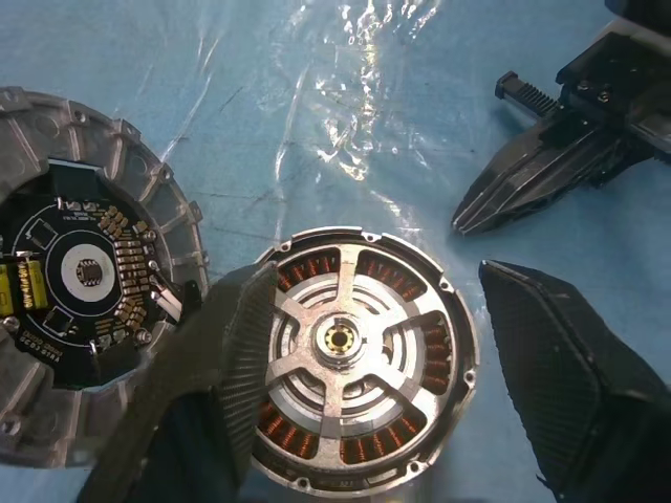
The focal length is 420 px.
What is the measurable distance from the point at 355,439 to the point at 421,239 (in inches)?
4.11

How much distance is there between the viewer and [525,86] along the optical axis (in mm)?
227

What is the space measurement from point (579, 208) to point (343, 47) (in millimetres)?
177

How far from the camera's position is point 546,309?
2.90 inches

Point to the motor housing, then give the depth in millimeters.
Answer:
(459,333), 139 millimeters

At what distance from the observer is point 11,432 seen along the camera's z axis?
0.254 feet

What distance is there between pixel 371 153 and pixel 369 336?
0.401 ft

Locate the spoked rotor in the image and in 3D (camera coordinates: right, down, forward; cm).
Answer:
(338, 337), at (0.1, 2.9, 14.0)

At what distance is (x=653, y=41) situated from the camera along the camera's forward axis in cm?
17.0

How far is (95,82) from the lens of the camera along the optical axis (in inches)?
10.14

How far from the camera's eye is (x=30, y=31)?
28.1cm

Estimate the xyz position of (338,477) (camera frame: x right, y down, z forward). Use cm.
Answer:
(0.1, 6.7, 12.2)

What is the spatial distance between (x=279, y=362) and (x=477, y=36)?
26.5 cm

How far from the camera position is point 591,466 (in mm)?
64

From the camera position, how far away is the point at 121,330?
114 millimetres

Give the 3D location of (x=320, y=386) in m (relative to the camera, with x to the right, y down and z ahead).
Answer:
(-0.005, 0.045, 0.137)

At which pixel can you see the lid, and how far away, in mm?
(125, 158), 126 mm

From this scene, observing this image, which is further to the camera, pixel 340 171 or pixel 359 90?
pixel 359 90

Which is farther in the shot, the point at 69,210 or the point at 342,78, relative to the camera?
the point at 342,78

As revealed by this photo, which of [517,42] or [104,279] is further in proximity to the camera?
[517,42]
